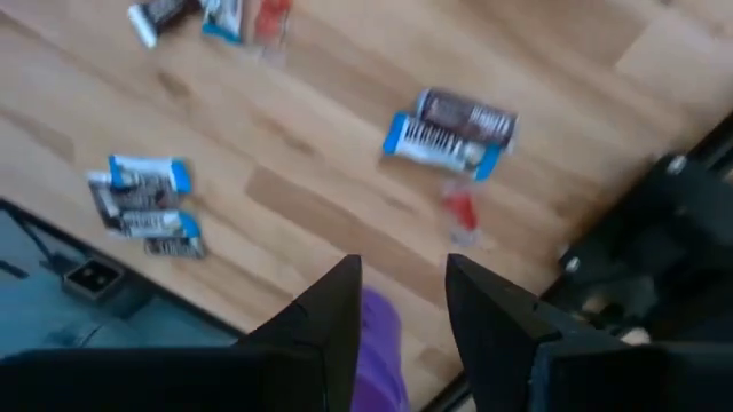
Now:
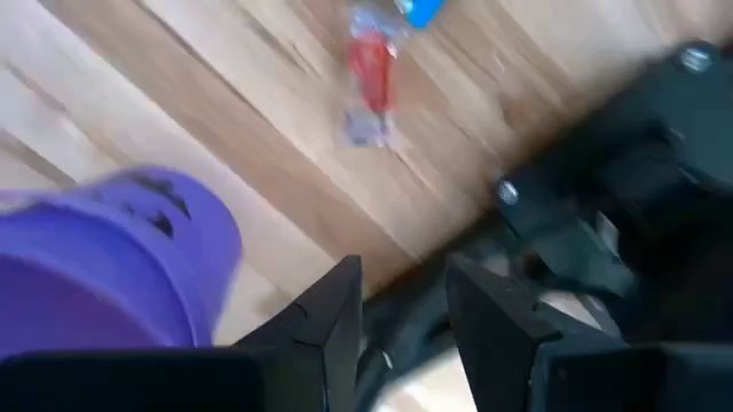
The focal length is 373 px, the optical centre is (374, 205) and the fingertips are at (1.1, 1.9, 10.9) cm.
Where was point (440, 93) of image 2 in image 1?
[508, 211]
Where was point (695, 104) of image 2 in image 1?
[692, 187]
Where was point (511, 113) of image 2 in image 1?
[562, 211]
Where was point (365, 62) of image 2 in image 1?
[456, 206]
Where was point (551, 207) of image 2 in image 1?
[607, 265]
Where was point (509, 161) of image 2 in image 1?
[570, 239]
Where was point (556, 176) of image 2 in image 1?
[607, 244]
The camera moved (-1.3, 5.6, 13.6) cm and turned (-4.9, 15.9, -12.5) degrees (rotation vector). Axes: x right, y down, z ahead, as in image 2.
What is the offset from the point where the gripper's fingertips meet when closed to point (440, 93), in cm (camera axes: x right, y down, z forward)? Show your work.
In image 1: (508, 211)
Lens distortion: small
With the camera's turn undone = (508, 211) rotated by (4.9, -15.9, 12.5) degrees = (399, 196)
Disparity in y = 196 - 93 = 103 px
Pixels from centre = 196 - 205 = -9 px
Depth = (focal length * move down - pixels from centre * move ahead) / disparity = (373 * 5.6 - (-9) * 13.6) / 103 = (2088.8 - (-122.4)) / 103 = 2211.2 / 103 = 21.5 cm
Right of the camera = (x - centre x) * depth / focal length = (440 - 374) * 21.5 / 373 = 3.8 cm
Down from the camera = (y - centre y) * depth / focal length = (93 - 205) * 21.5 / 373 = -6.5 cm
From the fingertips = (right, down, depth) - fingertips = (3.8, -6.5, 21.5) - (1.1, 1.9, 10.9) = (2.7, -8.4, 10.6) cm
Between the fingers? no
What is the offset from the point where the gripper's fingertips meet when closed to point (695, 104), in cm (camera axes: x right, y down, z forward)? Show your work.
In image 1: (692, 187)
Lens distortion: small
With the camera's turn undone = (692, 187) rotated by (4.9, -15.9, 12.5) degrees = (545, 209)
Disparity in x = 545 - 695 = -150 px
Pixels from centre = 545 - 374 = 171 px
Depth = (focal length * move right - pixels from centre * move ahead) / disparity = (373 * (-1.3) - 171 * 13.6) / (-150) = (-484.9 - 2325.6) / (-150) = -2810.5 / (-150) = 18.7 cm
Right of the camera ~ 16.3 cm
Down from the camera ~ -5.2 cm
From the fingertips = (right, down, depth) - fingertips = (16.3, -5.2, 18.7) - (1.1, 1.9, 10.9) = (15.2, -7.1, 7.8) cm
Between the fingers? no
